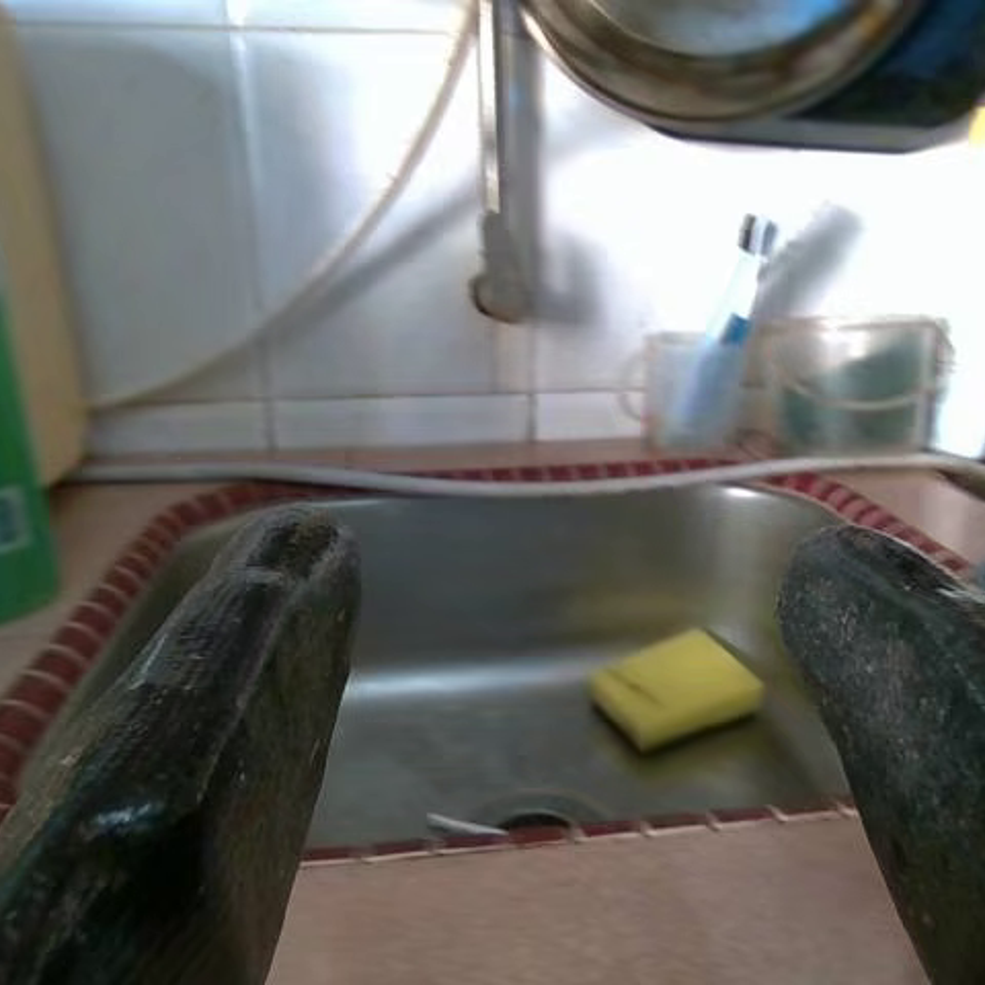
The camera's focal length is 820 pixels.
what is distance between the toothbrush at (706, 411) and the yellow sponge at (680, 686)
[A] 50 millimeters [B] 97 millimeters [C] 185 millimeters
[C] 185 millimeters
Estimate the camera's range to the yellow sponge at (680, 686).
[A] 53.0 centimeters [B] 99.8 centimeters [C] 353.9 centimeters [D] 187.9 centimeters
[A] 53.0 centimeters
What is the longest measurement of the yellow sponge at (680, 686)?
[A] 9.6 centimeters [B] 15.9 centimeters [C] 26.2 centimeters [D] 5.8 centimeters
[A] 9.6 centimeters
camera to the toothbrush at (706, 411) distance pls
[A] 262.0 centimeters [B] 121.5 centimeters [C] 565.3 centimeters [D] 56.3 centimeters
[D] 56.3 centimeters
